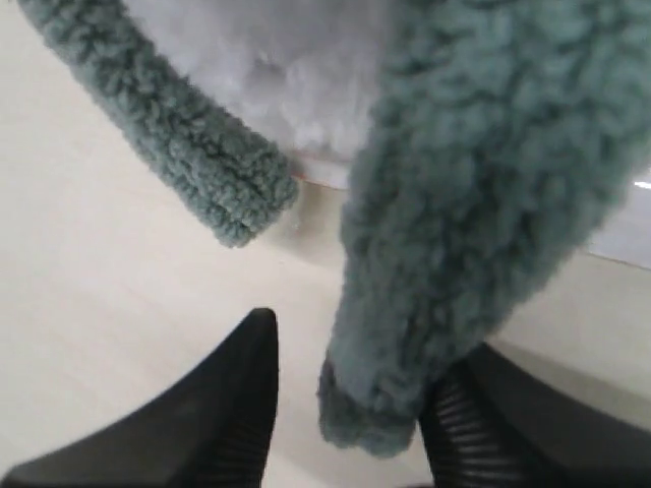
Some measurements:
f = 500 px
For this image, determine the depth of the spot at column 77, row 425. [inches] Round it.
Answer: 9 in
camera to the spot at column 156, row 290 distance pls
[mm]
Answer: 218 mm
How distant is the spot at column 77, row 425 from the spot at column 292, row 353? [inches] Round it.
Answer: 5 in
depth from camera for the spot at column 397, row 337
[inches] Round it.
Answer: 3 in
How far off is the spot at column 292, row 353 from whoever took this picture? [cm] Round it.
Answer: 19 cm
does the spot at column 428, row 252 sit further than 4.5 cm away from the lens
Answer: yes
